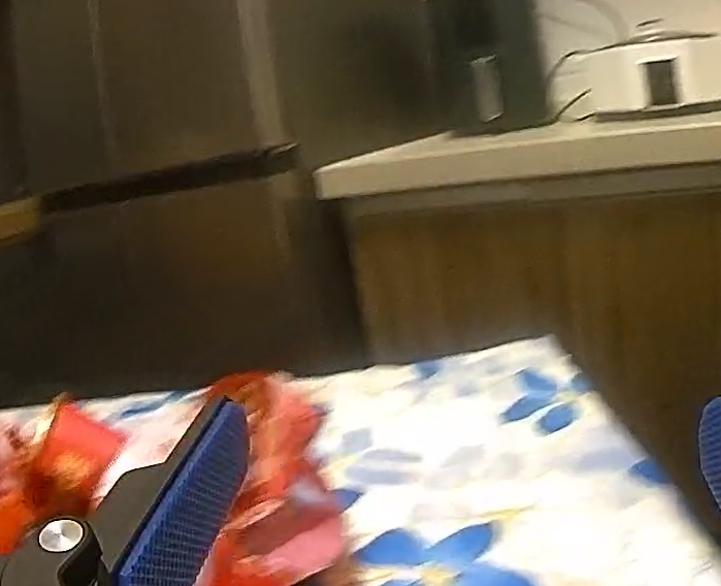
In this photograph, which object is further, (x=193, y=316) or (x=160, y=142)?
(x=193, y=316)

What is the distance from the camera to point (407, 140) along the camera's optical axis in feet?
4.312

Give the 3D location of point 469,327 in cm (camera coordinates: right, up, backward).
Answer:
(17.4, -5.6, -101.3)

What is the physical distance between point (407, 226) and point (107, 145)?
589 mm

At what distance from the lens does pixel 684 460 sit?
0.901 meters

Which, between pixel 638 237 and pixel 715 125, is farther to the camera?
pixel 638 237

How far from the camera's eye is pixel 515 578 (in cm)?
28.9

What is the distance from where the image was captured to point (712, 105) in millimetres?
944

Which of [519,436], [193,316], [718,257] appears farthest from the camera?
[193,316]

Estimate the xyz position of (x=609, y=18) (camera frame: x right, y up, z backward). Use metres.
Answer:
(0.523, 0.594, -1.209)

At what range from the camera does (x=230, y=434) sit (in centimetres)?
11.7

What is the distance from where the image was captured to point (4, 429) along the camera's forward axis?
1.336ft

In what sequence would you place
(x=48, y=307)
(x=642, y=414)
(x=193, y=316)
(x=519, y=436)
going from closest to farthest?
(x=519, y=436)
(x=642, y=414)
(x=193, y=316)
(x=48, y=307)

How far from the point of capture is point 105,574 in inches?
3.03

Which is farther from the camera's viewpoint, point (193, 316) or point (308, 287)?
point (193, 316)

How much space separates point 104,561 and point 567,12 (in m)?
1.426

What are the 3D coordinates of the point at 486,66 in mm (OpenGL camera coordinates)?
(228, 423, -1123)

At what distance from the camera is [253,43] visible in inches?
35.57

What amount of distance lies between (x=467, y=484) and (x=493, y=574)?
98mm

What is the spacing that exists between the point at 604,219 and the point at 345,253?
1.455 ft

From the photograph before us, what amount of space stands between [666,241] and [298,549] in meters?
0.738

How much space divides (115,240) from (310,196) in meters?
0.437

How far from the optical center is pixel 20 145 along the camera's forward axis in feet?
4.466
